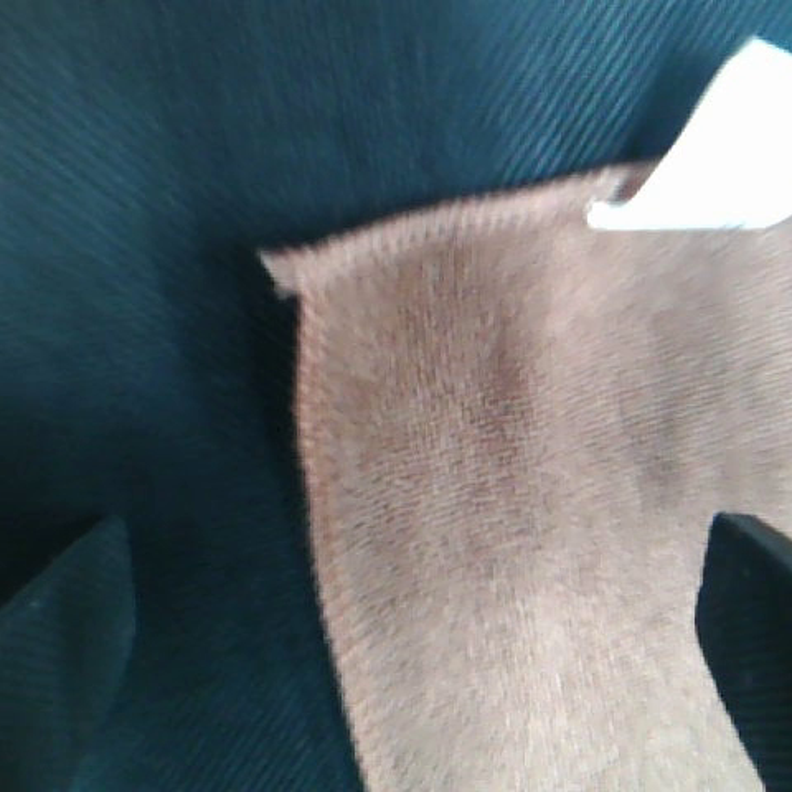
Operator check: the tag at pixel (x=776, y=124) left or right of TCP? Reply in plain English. Going by the photo, right.
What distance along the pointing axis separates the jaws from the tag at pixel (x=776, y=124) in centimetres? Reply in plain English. 3.0 centimetres forward.
